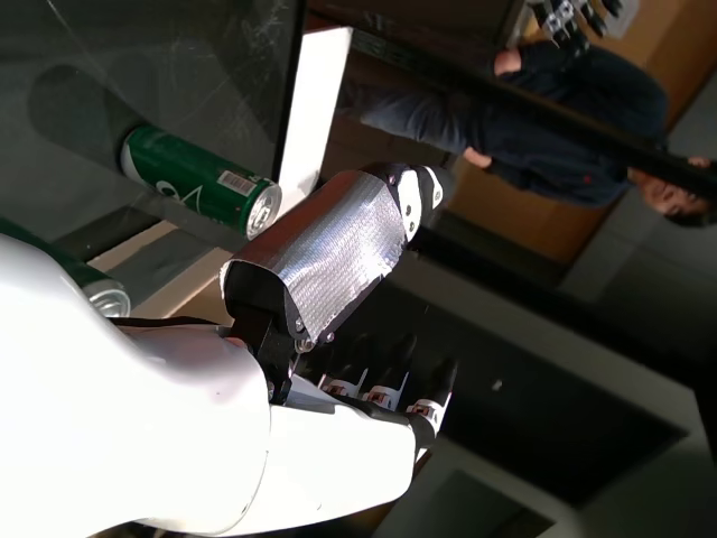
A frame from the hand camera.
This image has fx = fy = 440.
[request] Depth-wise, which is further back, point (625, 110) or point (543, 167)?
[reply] point (543, 167)
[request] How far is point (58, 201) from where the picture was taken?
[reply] about 32 cm
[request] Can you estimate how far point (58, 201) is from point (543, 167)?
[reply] about 138 cm
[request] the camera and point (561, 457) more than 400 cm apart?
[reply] no
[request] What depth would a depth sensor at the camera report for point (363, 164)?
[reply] about 202 cm
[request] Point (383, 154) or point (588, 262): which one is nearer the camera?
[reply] point (383, 154)
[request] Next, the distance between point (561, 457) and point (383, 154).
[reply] about 199 cm
